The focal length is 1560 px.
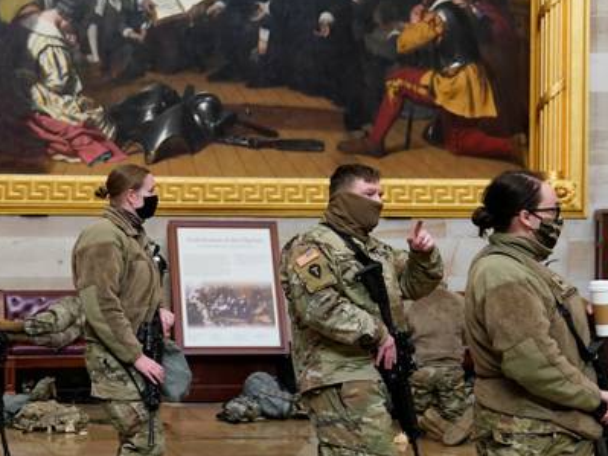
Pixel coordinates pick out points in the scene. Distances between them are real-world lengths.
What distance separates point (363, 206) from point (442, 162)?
6.30 meters

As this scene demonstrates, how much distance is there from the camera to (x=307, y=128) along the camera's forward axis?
1215cm

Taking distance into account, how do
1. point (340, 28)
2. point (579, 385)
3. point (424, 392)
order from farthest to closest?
1. point (340, 28)
2. point (424, 392)
3. point (579, 385)

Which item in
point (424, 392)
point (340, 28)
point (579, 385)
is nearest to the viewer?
point (579, 385)

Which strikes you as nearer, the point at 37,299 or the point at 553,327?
the point at 553,327

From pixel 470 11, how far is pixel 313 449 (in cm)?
429

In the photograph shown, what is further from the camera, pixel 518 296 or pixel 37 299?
pixel 37 299

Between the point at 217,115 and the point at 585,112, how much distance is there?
2891mm

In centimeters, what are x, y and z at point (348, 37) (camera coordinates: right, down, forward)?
(34, -148, 1220)

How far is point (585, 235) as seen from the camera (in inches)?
491

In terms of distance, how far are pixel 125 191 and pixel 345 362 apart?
142 cm

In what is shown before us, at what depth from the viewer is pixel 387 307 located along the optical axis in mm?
6178

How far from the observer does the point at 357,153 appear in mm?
12221

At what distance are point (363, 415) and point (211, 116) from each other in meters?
6.33

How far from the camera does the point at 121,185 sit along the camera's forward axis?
6.80m

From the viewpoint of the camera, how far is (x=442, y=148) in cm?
1236

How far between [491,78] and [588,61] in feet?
2.53

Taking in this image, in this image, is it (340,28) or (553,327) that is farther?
(340,28)

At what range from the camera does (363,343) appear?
19.6 feet

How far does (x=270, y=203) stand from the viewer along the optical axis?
1201 cm

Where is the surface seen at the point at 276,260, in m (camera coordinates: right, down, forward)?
(-0.21, 0.24, 11.87)

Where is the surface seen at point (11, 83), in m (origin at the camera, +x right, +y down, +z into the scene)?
(-2.18, -1.08, 11.59)

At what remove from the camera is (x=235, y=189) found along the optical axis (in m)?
12.0
